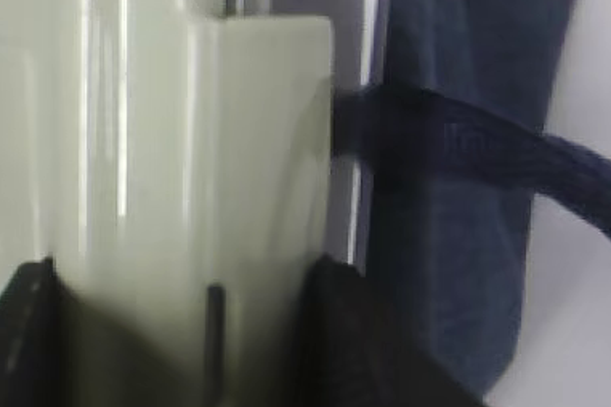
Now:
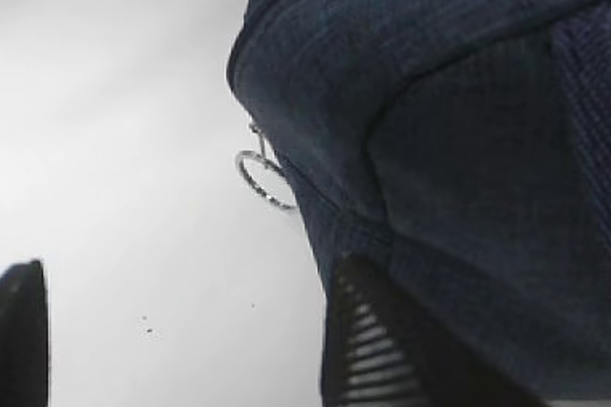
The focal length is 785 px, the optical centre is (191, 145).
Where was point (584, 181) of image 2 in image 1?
moved
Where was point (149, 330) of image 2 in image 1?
out of view
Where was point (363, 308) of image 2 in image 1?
on the gripper
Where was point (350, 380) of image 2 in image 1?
on the gripper
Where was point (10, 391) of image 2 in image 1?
on the gripper
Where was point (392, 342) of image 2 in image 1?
on the gripper
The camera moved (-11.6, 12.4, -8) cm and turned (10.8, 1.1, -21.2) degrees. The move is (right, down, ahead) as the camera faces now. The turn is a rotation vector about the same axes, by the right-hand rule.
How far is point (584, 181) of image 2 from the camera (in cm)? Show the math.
Match in image 1: it moved, so can't triangulate
Depth by eye ≈ 14.8 cm
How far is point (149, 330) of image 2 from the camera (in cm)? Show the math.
Match in image 1: out of view, so can't triangulate
Depth by eye ≈ 33.6 cm
